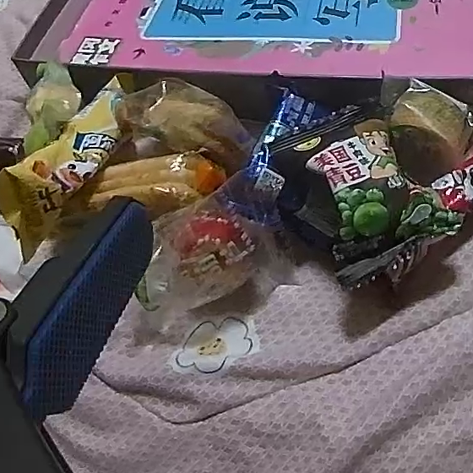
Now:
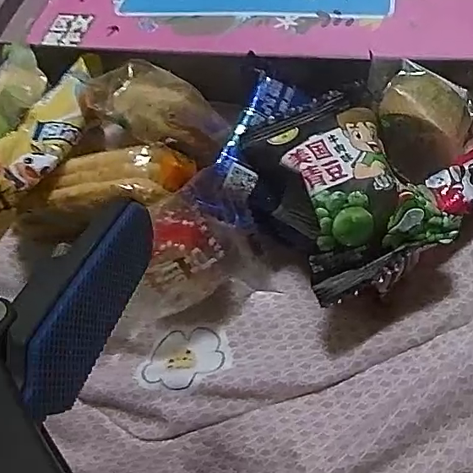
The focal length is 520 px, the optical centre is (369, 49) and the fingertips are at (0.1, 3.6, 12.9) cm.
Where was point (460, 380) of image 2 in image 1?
[465, 355]
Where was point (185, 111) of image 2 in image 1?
[218, 123]
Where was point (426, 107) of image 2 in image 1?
[432, 120]
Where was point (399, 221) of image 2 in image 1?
[410, 215]
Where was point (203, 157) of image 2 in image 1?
[230, 165]
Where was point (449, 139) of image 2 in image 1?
[452, 148]
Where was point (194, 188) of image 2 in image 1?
[227, 190]
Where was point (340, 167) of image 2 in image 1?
[359, 168]
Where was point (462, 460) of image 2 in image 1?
[469, 429]
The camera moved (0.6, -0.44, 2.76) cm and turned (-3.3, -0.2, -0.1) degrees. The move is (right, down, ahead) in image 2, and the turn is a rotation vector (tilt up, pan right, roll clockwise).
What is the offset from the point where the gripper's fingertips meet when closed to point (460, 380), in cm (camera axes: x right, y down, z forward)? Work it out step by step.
Same point in image 1: (465, 355)
Lens distortion: too large to triangulate
Depth ≈ 13.5 cm
Right of the camera ≈ 2.8 cm
Down from the camera ≈ 10.2 cm
Offset = (right, down, depth) - fingertips = (2.8, 10.2, 13.5) - (0.1, 3.6, 12.9) = (2.7, 6.6, 0.6) cm
If I closed now, would that point be between the fingertips? no
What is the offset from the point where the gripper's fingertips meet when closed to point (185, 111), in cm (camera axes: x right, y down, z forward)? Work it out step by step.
Same point in image 1: (218, 123)
Lens distortion: too large to triangulate
Depth ≈ 19.1 cm
Right of the camera ≈ -7.1 cm
Down from the camera ≈ 2.4 cm
Offset = (right, down, depth) - fingertips = (-7.1, 2.4, 19.1) - (0.1, 3.6, 12.9) = (-7.2, -1.2, 6.2) cm
If I closed now, would that point be between the fingertips? no
